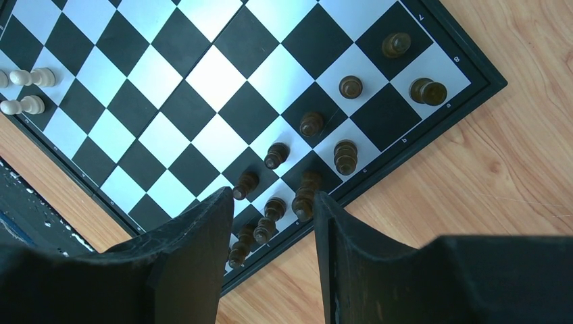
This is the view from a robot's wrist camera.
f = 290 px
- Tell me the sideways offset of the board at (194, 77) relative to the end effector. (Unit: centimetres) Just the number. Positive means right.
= -6.3
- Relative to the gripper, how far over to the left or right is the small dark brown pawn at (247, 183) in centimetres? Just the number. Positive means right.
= -2.2
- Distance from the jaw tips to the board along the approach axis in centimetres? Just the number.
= 10.8
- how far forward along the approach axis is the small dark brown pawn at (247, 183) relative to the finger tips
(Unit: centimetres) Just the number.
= 4.9
